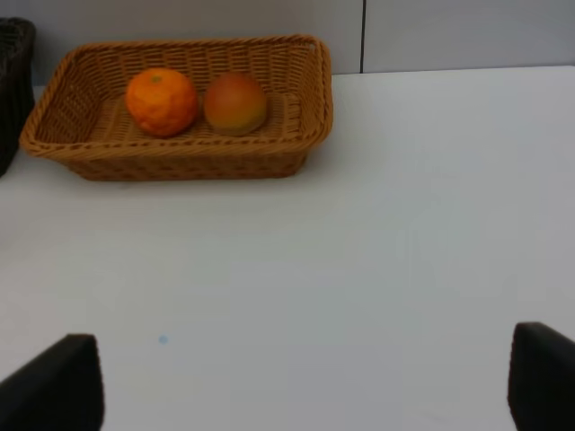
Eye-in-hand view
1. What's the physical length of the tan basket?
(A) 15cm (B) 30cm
B
